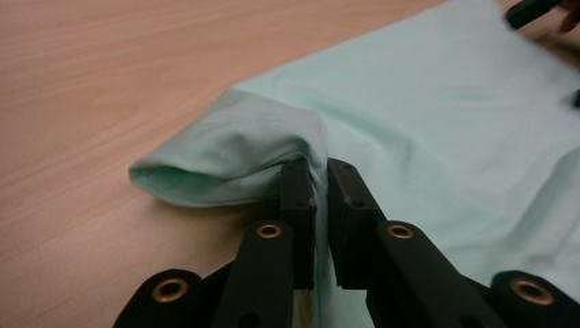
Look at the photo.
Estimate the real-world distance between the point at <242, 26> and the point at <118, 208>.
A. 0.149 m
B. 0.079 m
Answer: A. 0.149 m
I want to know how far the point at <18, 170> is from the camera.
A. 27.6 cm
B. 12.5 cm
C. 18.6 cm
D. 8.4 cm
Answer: B. 12.5 cm
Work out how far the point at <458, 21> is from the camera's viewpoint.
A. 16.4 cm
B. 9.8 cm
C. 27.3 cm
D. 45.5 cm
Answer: C. 27.3 cm
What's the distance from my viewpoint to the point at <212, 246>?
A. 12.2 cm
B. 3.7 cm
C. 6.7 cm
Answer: A. 12.2 cm
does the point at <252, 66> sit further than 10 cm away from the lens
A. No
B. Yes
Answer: B. Yes
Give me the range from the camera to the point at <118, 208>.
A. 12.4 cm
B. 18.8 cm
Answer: A. 12.4 cm
